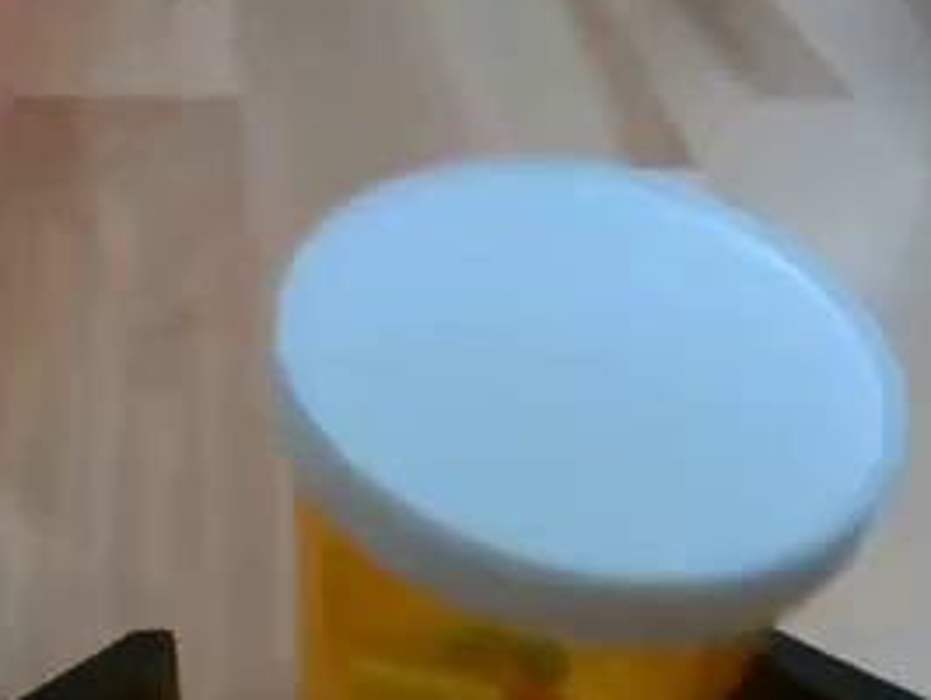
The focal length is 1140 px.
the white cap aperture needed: 4 centimeters.
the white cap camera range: 7 centimeters.
